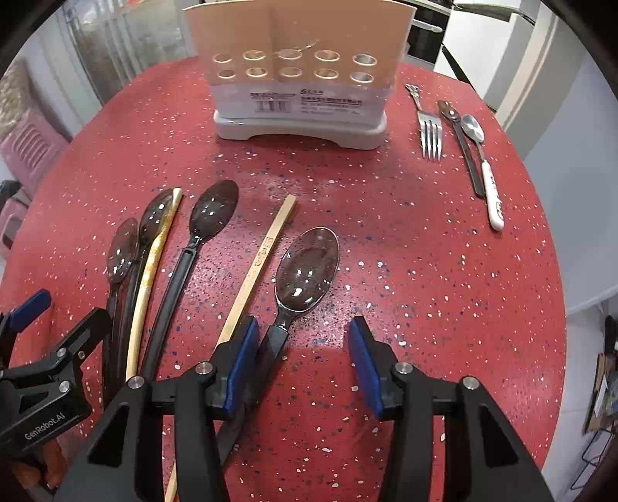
Work out how far the dark-handled utensil near (463,151) is from the camera's viewpoint. In cm, please. No need to be exact. Number only. Not visible? Then just say 'unknown'. 18
Find the beige utensil holder and give the pixel. Not visible? Then just say 'unknown'. (299,69)
Give a pixel on a red speckled table, and its distance along the optical axis in cm. Not visible? Then just say 'unknown'. (425,270), 14cm
How far away does the white-handled spoon sit from the point where this was shot? In cm, please. No need to be exact. Number only. Not visible? Then just say 'unknown'. 17
